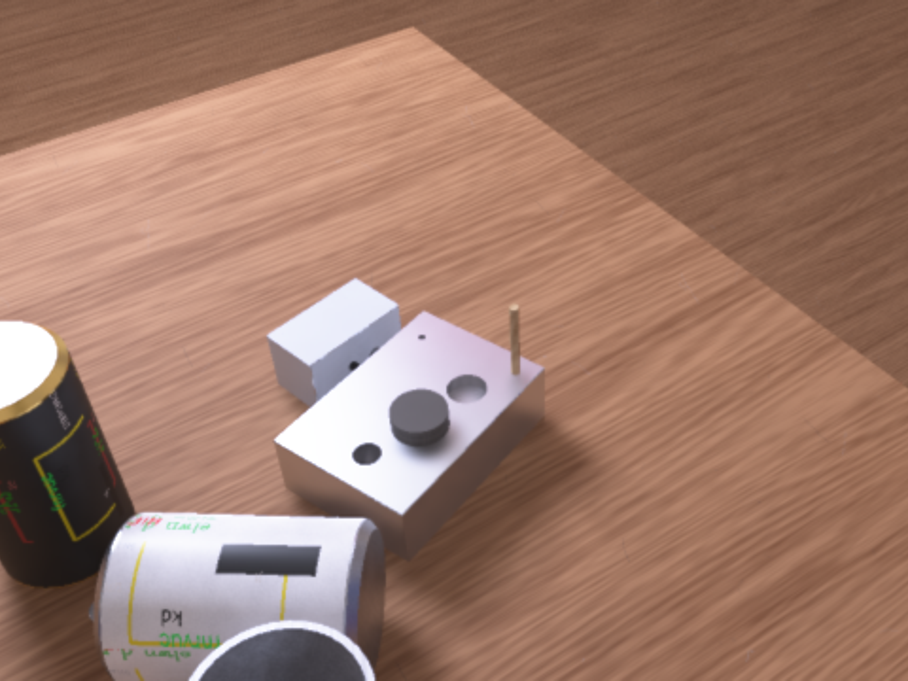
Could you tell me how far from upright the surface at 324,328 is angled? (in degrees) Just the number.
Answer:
90
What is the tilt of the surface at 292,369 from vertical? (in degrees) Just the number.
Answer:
0
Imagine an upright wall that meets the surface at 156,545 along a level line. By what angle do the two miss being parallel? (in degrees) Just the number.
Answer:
88
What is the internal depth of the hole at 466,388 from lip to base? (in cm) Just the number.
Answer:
0.8
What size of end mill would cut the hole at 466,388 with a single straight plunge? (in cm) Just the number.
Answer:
2.2
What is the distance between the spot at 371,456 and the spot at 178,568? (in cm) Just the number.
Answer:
12.8
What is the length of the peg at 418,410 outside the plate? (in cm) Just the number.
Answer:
1.1
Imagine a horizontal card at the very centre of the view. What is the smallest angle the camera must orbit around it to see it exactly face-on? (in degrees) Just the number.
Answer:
48
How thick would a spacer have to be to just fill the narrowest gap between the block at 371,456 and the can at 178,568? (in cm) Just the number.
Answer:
1.6
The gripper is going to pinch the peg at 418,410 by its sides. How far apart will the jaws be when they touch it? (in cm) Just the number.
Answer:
3.0
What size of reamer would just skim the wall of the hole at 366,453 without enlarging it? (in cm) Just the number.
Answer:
1.5
